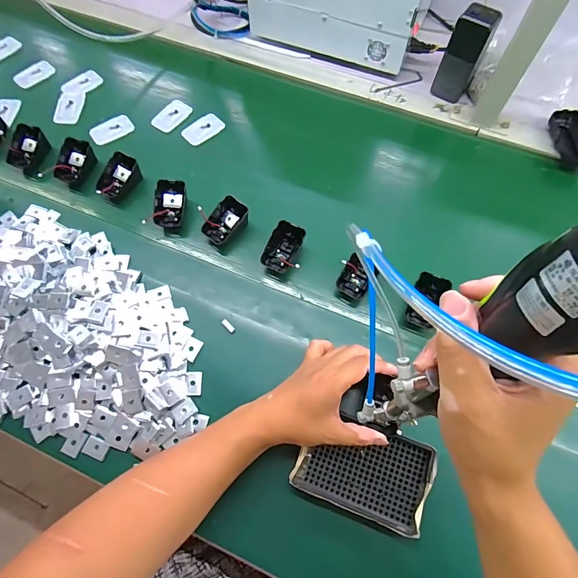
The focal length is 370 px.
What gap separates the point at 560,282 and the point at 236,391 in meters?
0.377

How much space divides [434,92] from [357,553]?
0.708m

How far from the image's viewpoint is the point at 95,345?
0.443 meters

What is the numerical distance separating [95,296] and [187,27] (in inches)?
23.34

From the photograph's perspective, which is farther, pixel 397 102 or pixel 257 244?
pixel 397 102

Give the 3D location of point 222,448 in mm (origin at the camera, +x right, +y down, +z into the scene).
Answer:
(-65, 157, 364)

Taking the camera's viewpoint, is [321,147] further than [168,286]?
Yes

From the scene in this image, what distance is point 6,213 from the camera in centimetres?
55.3

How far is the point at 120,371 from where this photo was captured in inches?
17.30

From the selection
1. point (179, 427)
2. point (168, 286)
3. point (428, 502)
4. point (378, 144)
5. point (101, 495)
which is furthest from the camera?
point (378, 144)

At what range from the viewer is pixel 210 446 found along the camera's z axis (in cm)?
36.7

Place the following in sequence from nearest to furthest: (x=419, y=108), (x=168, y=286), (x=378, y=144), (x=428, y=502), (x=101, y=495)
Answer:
(x=101, y=495), (x=428, y=502), (x=168, y=286), (x=419, y=108), (x=378, y=144)

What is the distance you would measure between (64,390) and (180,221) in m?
0.271

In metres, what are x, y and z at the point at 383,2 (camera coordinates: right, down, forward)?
(0.150, -0.453, 0.584)

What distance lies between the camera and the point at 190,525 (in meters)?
0.360

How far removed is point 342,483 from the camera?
41.3cm

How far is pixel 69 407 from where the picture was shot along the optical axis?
0.442m

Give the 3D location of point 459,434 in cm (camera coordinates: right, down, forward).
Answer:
(9.9, 8.5, 21.4)

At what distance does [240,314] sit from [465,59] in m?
0.536

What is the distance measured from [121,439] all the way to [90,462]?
0.043m

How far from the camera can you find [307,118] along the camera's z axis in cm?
77.8

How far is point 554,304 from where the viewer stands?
155 millimetres

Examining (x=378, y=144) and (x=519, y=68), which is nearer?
(x=519, y=68)
